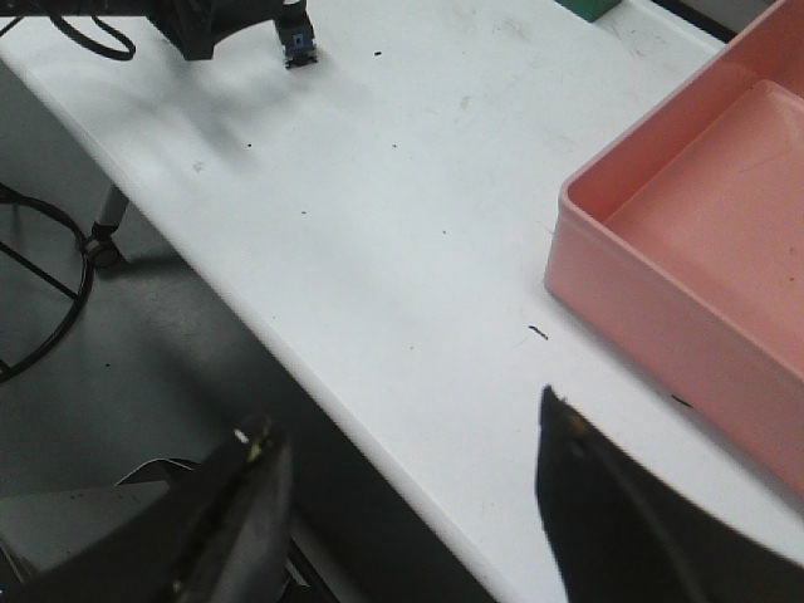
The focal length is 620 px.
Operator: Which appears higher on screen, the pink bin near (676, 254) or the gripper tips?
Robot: The pink bin near (676, 254).
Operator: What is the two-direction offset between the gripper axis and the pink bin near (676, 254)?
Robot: Right: 0.194 meters / down: 0.064 meters.
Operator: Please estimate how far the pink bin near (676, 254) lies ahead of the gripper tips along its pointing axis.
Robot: ~0.331 meters.
